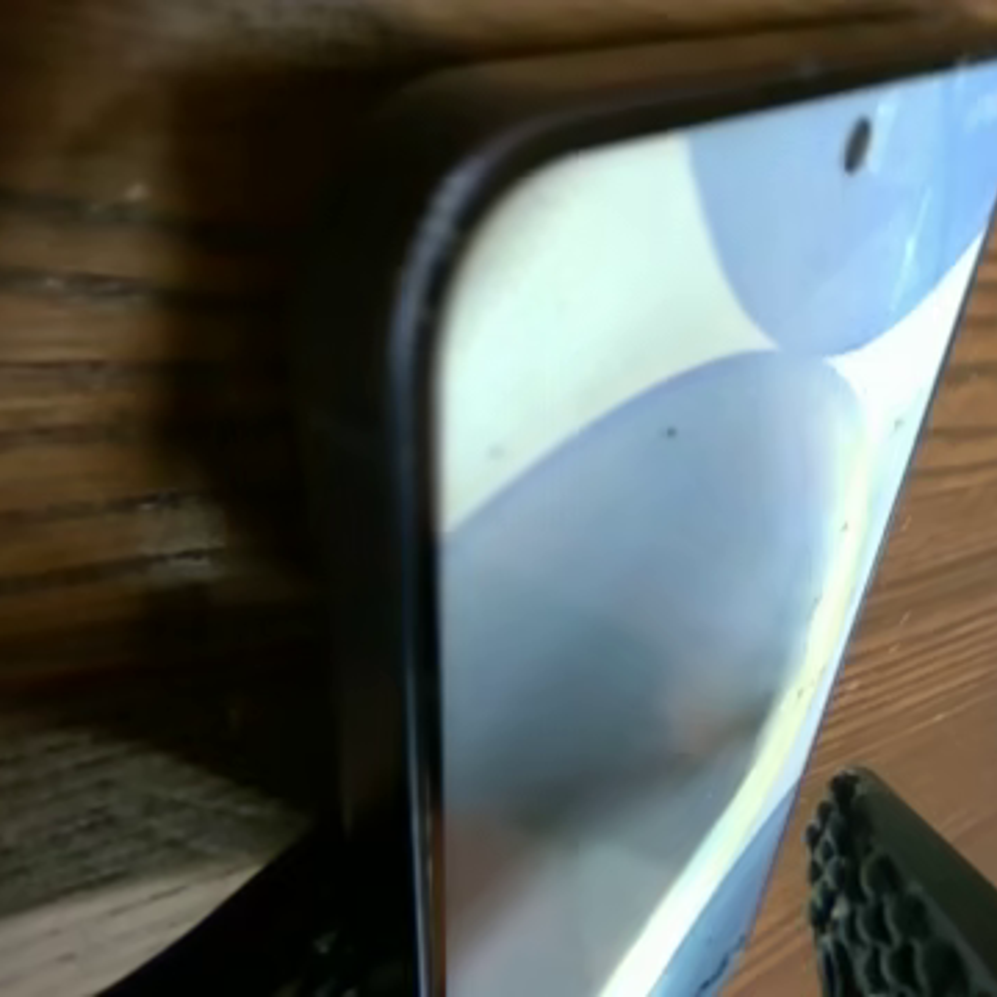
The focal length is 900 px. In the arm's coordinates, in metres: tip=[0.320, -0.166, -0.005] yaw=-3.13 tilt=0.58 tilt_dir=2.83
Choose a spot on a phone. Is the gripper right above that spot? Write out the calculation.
Phone: at (654, 234)
Spot straight below the gripper: (572, 819)
Error right in the image ~ 0.004 m
Error up in the image ~ 0.064 m
Image right, in the arm's axes = (cos(yaw), sin(yaw)) = (cos(-3.13), sin(-3.13)) = (-1.000, -0.012)
Image up, in the arm's axes = (-sin(yaw), cos(yaw)) = (0.012, -1.000)
Move = error right * image right + error up * image up = 0.004 * (-1.000, -0.012) + 0.064 * (0.012, -1.000) = (-0.003, -0.064) m
Goal = tip + move = (0.320, -0.166) + (-0.003, -0.064) = (0.317, -0.230) m
Length of the move = sqrt((-0.003)**2 + (-0.064)**2) = 0.064 m
Lined up (within 0.02 m)? 0.064 >= 0.02, so no
